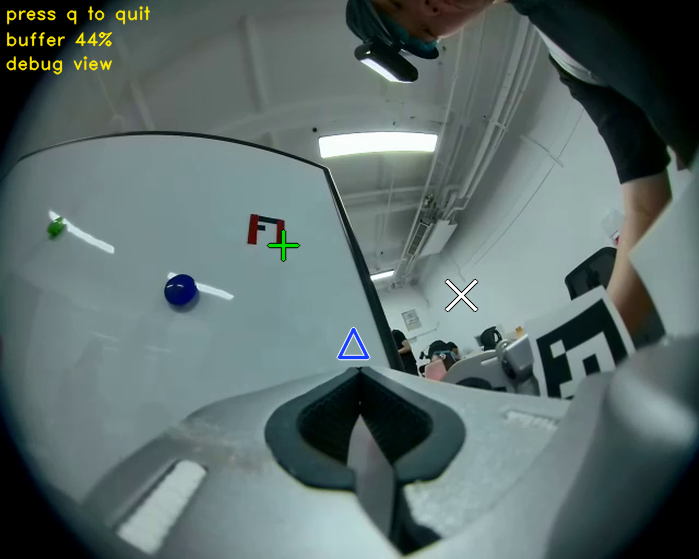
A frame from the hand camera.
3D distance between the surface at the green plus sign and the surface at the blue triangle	0.144m.
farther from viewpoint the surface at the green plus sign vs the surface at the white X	The surface at the white X.
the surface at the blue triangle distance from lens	0.175m.
